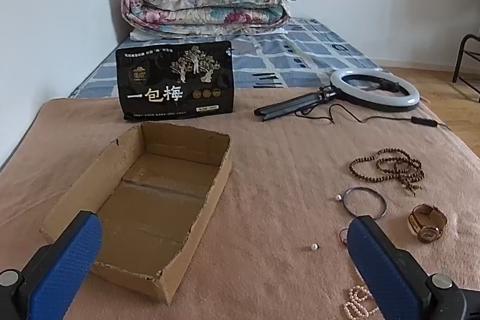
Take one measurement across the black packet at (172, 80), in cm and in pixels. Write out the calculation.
Real size ~ 23.2 cm
Endpoints: (118, 83), (232, 77)
Size in pixels = sqrt((232 - 118)**2 + (83 - 77)**2) = 114 px
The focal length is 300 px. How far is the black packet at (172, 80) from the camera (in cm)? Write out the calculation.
Depth = focal length * real size / size in pixels = 300 * 23.2 / 114 = 61.1 cm
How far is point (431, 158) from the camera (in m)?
0.469
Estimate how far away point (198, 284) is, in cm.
30.3
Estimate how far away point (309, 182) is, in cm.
44.2
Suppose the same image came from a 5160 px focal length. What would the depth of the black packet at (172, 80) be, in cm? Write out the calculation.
Depth = focal length * real size / size in pixels = 5160 * 23.2 / 114 = 1050.1 cm
